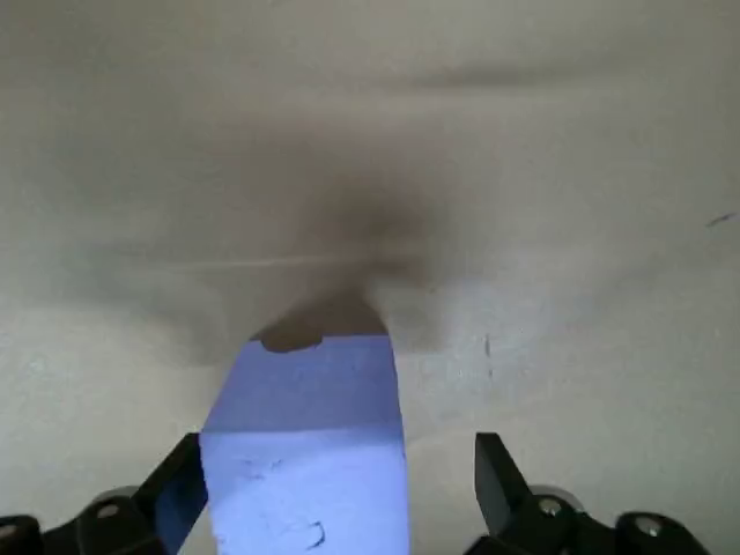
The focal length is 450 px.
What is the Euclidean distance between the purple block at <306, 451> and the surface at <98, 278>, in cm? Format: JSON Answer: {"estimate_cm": 11.0}
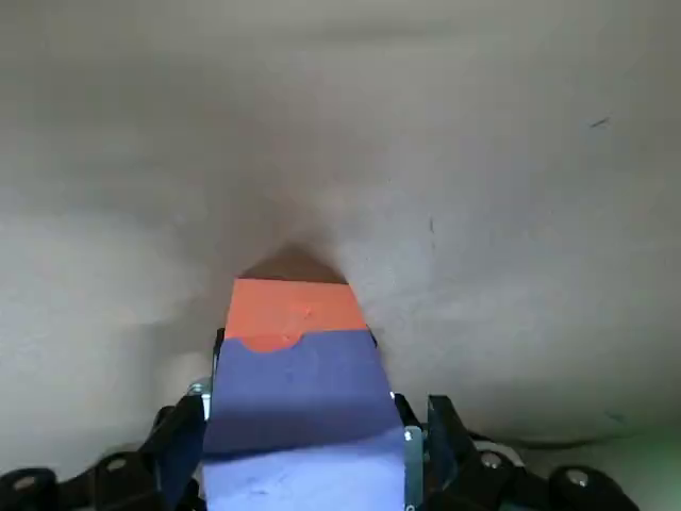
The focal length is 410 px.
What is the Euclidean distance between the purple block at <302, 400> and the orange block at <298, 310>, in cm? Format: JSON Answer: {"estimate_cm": 6.4}
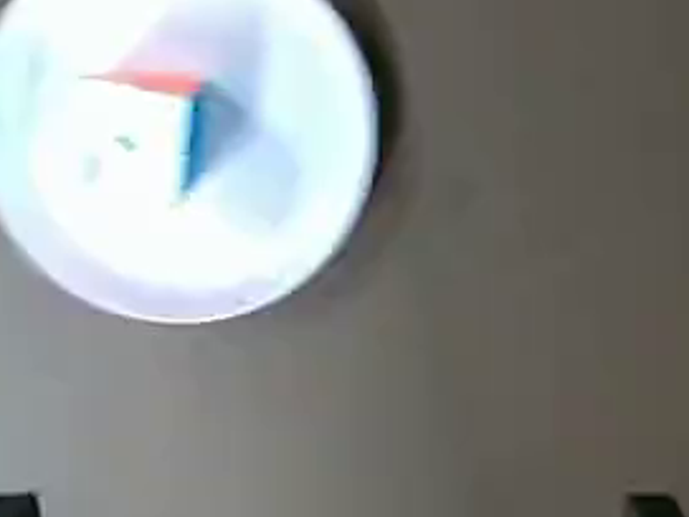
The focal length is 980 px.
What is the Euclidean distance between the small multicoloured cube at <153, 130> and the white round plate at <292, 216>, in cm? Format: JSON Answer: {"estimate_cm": 8.4}
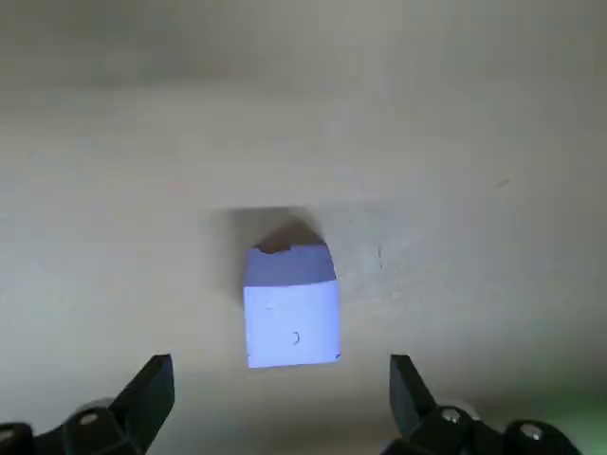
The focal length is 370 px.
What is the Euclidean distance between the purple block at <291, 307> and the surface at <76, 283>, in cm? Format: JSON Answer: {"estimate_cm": 16.8}
